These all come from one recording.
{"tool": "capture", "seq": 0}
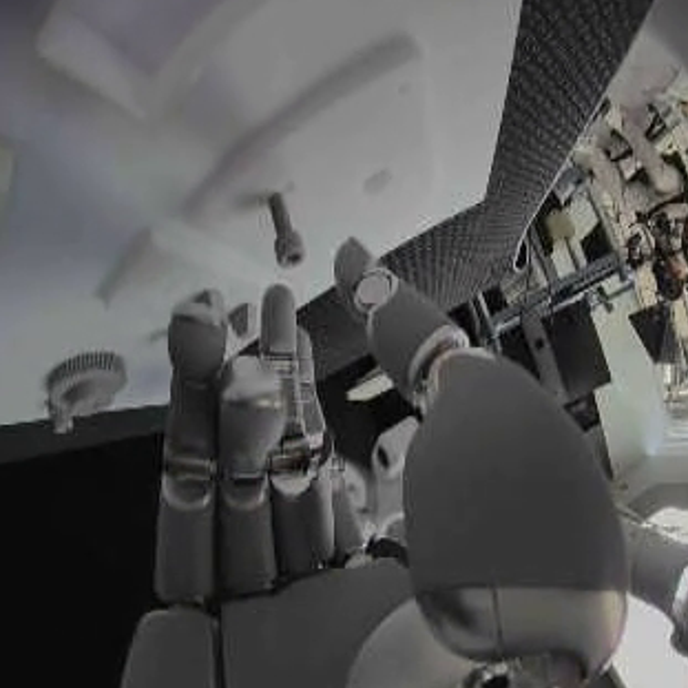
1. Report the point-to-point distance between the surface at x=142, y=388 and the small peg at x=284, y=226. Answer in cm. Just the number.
22.3
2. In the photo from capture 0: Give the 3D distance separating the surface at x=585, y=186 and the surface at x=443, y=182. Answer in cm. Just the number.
116.3
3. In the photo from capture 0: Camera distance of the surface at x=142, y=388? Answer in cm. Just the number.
25.1
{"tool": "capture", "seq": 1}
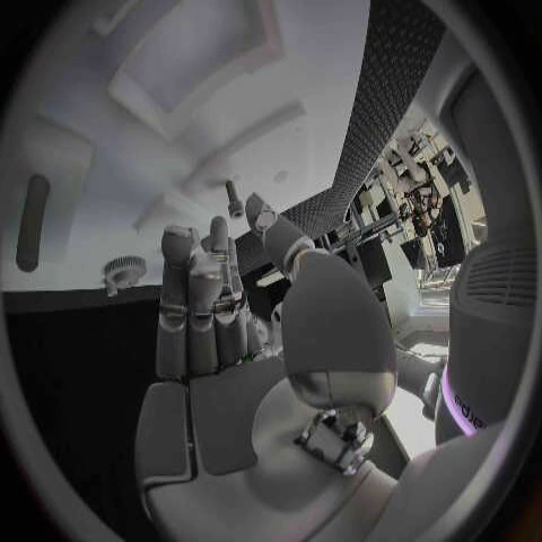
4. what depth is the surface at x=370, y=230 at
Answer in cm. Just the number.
102.5
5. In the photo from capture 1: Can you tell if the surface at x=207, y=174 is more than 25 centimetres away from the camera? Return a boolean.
false
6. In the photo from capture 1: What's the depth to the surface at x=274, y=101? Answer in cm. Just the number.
7.7
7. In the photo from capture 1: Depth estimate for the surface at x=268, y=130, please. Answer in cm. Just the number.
9.5
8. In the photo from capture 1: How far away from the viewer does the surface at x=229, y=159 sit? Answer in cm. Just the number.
10.5
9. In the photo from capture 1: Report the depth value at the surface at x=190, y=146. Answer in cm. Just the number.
8.2
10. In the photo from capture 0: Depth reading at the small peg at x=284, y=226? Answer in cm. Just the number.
12.5
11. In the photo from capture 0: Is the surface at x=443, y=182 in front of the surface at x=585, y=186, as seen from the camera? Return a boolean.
true
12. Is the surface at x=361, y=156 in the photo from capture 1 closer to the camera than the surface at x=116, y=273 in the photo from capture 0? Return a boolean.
false
